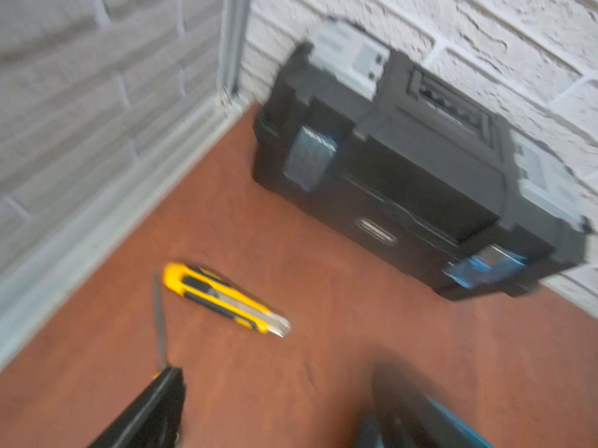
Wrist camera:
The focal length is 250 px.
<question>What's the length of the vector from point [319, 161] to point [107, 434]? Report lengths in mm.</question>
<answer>285 millimeters</answer>
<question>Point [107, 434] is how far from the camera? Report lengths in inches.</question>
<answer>2.3 inches</answer>
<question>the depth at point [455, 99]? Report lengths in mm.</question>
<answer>368 millimeters</answer>
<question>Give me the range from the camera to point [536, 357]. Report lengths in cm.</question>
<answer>44.2 centimeters</answer>
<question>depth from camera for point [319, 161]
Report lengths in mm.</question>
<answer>307 millimeters</answer>
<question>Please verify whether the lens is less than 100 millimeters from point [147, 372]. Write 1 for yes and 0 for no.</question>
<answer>0</answer>
